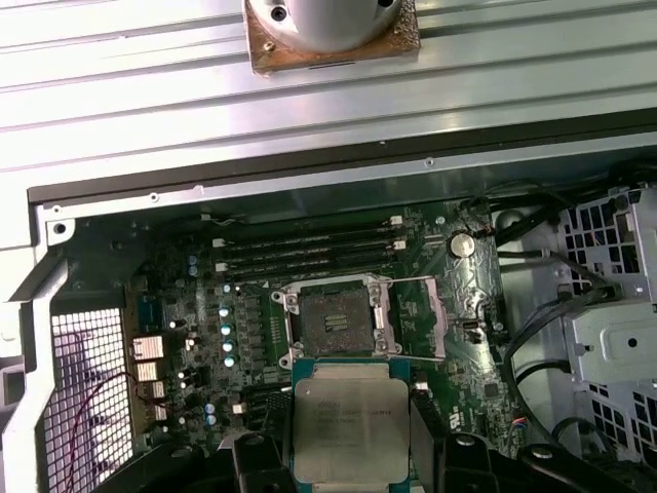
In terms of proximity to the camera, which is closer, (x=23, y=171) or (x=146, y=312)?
(x=146, y=312)

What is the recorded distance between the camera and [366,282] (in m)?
0.343

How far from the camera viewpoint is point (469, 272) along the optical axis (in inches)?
13.54

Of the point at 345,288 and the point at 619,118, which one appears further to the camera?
the point at 345,288

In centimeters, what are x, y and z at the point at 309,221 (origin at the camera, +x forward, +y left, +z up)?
(34.9, 1.4, 2.5)

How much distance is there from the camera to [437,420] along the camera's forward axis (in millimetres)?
130

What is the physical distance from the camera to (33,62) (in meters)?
0.376

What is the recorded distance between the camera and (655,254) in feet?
0.863

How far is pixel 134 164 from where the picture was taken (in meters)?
0.369

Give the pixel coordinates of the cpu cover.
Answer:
[438, 319]

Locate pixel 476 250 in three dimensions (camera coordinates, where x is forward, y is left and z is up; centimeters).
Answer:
(34.5, -12.7, 0.1)

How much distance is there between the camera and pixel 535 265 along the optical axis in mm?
359

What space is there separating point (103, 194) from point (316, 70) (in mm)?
249

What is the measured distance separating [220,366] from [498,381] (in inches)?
9.18

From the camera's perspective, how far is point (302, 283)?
0.345 meters

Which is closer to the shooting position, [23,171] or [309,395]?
[309,395]

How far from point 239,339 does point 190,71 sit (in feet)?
0.824

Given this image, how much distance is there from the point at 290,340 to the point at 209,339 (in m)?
0.068
